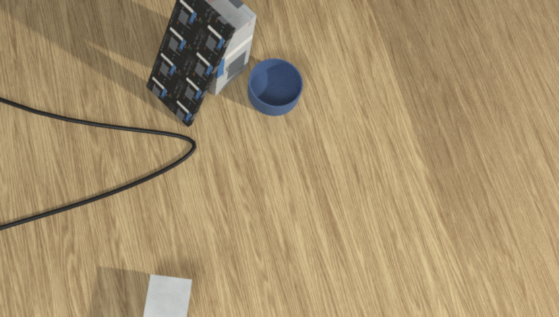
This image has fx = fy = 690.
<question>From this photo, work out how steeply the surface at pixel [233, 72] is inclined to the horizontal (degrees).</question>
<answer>About 90°</answer>
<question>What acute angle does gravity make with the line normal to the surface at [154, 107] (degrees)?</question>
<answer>About 0°</answer>
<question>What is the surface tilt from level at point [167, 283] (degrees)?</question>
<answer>About 0°</answer>
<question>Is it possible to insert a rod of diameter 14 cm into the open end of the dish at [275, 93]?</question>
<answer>Nope</answer>
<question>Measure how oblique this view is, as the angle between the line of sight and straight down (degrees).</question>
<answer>About 22°</answer>
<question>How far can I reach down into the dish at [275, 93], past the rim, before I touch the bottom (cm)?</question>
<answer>About 3 cm</answer>
